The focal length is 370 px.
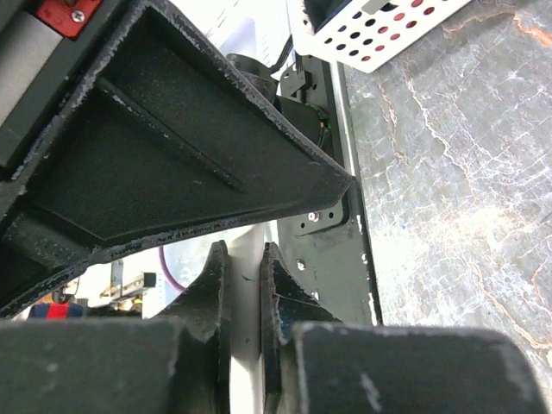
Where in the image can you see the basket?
[373,30]

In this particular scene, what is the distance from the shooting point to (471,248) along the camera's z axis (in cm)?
26.1

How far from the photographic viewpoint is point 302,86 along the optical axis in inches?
16.18

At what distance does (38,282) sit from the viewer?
0.088 meters

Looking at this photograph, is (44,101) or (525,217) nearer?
(44,101)

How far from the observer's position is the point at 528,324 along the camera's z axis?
23.0 cm

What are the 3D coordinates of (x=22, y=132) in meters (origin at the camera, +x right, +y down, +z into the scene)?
(-0.050, -0.015, 0.071)

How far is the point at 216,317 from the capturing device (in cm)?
7.6

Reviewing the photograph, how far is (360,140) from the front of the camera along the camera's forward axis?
350 mm

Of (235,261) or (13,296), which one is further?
(235,261)

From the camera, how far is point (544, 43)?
241mm

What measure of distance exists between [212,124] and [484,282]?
0.226 meters

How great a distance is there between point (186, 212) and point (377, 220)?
0.247 metres

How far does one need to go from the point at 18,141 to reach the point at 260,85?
241 millimetres

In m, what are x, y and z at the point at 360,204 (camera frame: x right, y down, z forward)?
(0.076, -0.002, 0.341)

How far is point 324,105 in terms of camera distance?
15.09 inches

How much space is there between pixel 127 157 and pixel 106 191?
1.0cm

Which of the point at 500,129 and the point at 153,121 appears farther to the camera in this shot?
the point at 500,129
